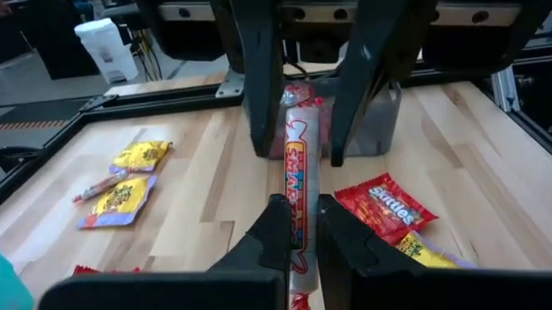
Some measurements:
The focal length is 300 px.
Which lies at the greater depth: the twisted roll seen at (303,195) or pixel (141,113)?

pixel (141,113)

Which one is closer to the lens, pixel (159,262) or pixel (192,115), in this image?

pixel (159,262)

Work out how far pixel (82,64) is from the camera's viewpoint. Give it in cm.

~359.7 centimeters

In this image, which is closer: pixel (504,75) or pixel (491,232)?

pixel (491,232)

